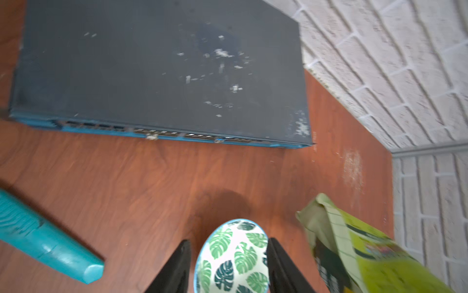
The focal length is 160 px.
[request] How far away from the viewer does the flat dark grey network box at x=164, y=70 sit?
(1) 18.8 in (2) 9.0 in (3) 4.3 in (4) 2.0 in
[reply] 2
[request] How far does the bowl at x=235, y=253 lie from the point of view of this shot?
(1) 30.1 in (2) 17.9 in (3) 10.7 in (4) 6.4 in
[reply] 3
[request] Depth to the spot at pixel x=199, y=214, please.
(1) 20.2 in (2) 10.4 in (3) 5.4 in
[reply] 2
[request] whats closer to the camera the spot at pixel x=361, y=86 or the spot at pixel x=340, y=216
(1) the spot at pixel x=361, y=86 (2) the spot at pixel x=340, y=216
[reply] 2
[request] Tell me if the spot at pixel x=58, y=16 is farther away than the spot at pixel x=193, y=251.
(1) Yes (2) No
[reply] 2
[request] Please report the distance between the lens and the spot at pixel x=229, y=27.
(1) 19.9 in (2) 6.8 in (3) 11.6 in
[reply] 3
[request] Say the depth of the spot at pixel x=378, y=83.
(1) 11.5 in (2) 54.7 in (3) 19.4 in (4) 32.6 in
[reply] 3
